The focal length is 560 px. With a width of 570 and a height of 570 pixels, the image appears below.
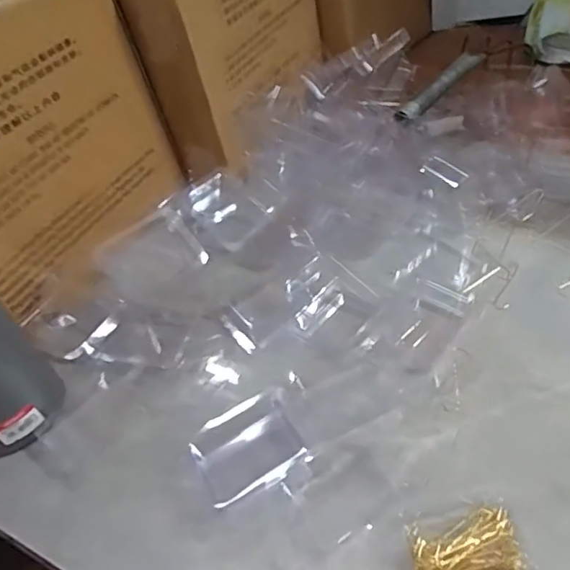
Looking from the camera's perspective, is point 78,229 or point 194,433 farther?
point 78,229

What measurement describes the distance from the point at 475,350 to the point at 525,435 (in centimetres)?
8.4

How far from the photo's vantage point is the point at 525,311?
19.25 inches

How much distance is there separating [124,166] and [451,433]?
0.435m

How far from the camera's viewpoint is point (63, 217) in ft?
1.919

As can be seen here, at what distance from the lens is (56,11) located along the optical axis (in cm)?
51.2

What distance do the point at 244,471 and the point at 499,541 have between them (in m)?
0.188

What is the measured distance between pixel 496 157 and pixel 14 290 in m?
0.517

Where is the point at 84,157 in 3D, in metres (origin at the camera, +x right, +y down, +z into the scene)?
(-0.197, -0.130, 0.585)

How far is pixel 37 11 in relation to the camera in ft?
1.629

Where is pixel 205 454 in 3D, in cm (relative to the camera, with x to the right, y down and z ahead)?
(-5.9, 12.9, 45.8)

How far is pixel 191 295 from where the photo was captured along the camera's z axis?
582 mm

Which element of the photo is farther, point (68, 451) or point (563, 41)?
point (563, 41)

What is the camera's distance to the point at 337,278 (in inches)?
21.73

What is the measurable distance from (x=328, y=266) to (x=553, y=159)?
30.0 centimetres

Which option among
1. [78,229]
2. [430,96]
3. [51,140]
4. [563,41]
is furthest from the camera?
[563,41]

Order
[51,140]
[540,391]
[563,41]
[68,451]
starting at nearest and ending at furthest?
[540,391]
[68,451]
[51,140]
[563,41]

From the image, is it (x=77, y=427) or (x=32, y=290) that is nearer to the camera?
(x=77, y=427)

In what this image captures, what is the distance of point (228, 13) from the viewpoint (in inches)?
24.00

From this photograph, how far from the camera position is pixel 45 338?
0.578m

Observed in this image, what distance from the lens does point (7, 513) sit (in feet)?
1.530

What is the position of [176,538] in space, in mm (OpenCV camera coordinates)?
(-73, 176, 425)

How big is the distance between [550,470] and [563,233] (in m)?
0.261
